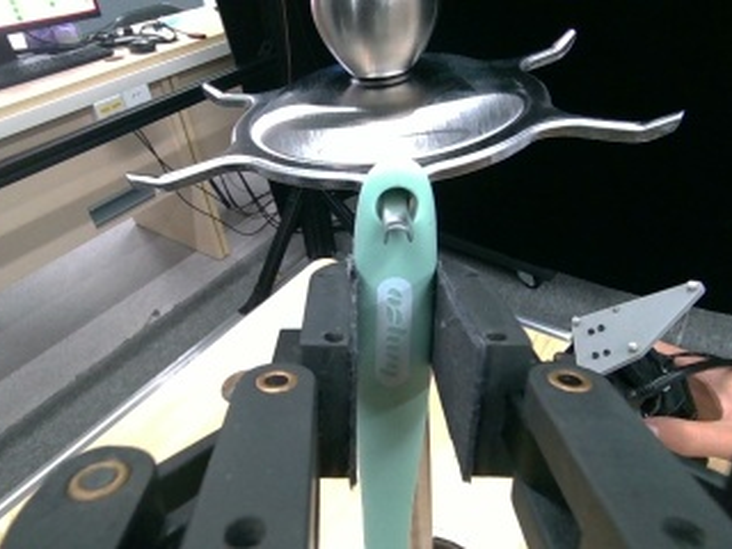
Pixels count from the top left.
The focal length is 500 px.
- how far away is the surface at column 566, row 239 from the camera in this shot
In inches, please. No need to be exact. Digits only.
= 57
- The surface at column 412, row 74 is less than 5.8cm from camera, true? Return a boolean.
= False
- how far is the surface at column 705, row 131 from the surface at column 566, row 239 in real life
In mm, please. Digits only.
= 438
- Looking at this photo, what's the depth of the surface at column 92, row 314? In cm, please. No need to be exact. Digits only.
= 172
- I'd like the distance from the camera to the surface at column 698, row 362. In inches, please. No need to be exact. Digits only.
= 13
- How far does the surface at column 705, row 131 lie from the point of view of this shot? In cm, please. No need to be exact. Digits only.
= 111
